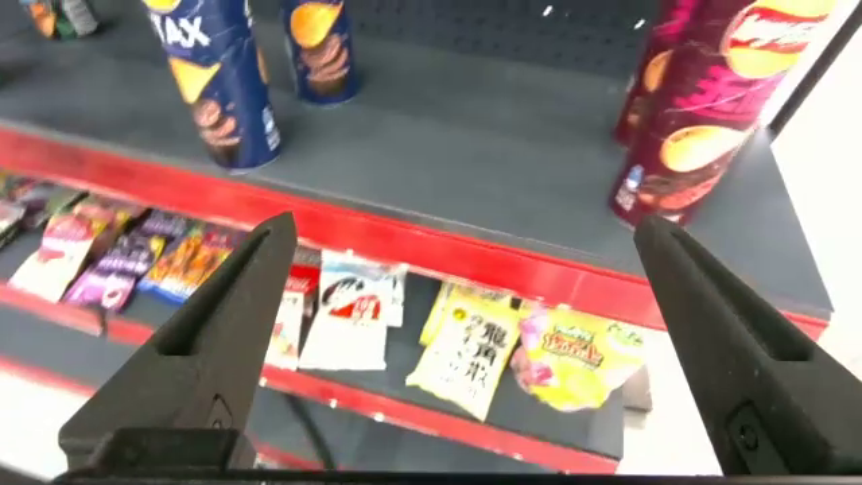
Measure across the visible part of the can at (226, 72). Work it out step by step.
Real size ≈ 6.3 cm
Opposite edges: (180, 91), (261, 59)
Apparent size = √((261 − 180)² + (91 − 59)²) = 87 px
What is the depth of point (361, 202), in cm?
36.2
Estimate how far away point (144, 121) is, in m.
0.431
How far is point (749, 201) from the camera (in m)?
0.383
